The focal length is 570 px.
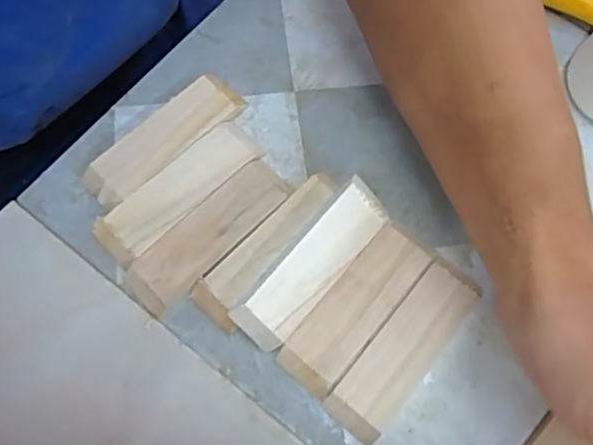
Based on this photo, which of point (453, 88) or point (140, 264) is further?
point (140, 264)

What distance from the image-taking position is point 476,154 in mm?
253

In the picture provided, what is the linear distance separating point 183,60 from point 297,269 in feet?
0.495

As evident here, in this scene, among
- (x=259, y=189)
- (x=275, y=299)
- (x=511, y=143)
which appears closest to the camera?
(x=511, y=143)

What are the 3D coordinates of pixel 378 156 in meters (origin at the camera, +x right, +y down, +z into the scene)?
(0.046, -0.037, 0.326)

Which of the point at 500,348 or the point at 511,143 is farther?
the point at 500,348

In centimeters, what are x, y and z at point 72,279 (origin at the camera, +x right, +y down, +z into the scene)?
(-11.5, 2.9, 29.5)

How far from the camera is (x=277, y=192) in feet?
1.007

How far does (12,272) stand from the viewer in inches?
11.70

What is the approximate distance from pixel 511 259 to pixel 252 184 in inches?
5.39

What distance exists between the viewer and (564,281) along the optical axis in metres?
0.223

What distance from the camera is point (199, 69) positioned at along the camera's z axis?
0.341m

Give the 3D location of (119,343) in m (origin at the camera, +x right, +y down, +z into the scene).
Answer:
(-0.088, 0.060, 0.284)

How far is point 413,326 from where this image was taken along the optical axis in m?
0.287

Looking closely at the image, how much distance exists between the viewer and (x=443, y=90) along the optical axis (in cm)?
26.5

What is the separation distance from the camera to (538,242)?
229mm

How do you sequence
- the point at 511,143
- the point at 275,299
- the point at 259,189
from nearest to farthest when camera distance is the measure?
the point at 511,143
the point at 275,299
the point at 259,189

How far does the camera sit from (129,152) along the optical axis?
0.314 metres

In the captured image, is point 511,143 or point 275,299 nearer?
point 511,143

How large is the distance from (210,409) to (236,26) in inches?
8.87

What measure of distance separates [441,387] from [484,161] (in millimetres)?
113

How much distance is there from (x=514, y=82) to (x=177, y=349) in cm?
19.9
